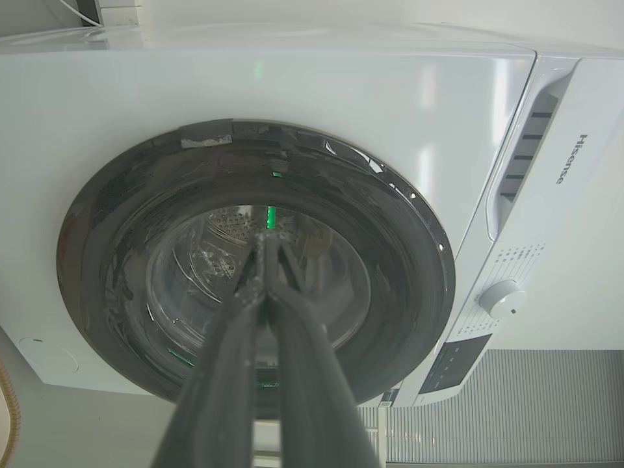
Does the gap between the lens and the control dial at 502,299 exceed 37 centimetres? Write 1 for yes and 0 for no. 1
which is deeper the spot at 304,47 or the spot at 18,182
Answer in a sentence. Comparing the spot at 304,47 with the spot at 18,182, the object at greater depth is the spot at 18,182.
Are the camera and the spot at 327,144 more than 50 centimetres apart? Write 1 for yes and 0 for no. 0
Need depth of the spot at 108,144 from the camera. Answer in a sentence. The camera is separated from the spot at 108,144 by 30.6 centimetres.
What distance is the spot at 70,231 from the camera at? Tell me briefly. The spot at 70,231 sits 32.8 centimetres from the camera.
What is the depth value of the spot at 504,106? Answer in a sentence. The spot at 504,106 appears at a camera distance of 33.7 centimetres.
